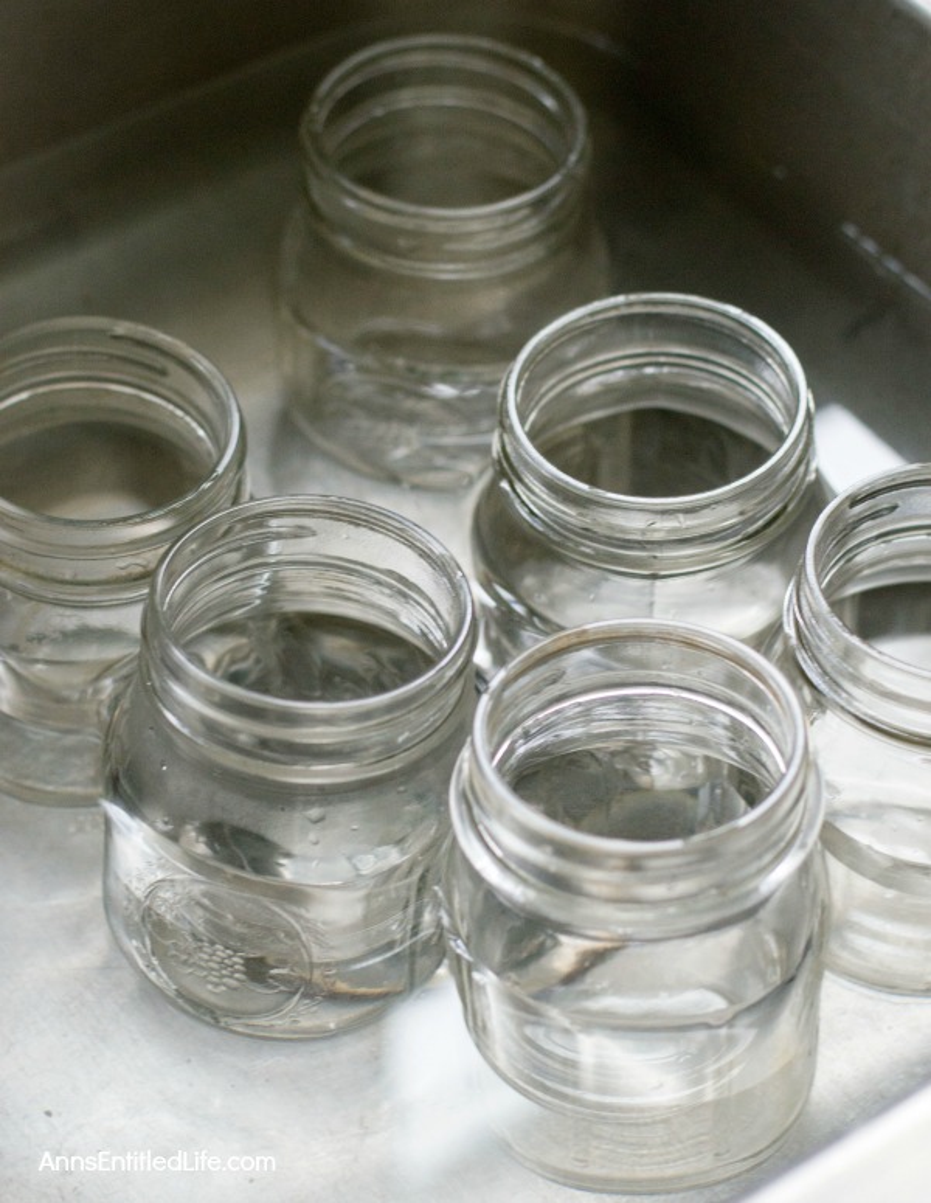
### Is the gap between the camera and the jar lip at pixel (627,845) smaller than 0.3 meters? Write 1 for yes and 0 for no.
0

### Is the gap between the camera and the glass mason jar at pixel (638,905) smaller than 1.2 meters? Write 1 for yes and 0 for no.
1

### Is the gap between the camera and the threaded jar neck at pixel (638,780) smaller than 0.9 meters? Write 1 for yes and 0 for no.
1

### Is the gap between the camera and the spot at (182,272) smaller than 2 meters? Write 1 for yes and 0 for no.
1

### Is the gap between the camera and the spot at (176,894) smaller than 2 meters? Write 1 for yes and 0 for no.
1

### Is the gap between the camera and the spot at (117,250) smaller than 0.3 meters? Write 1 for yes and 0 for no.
0

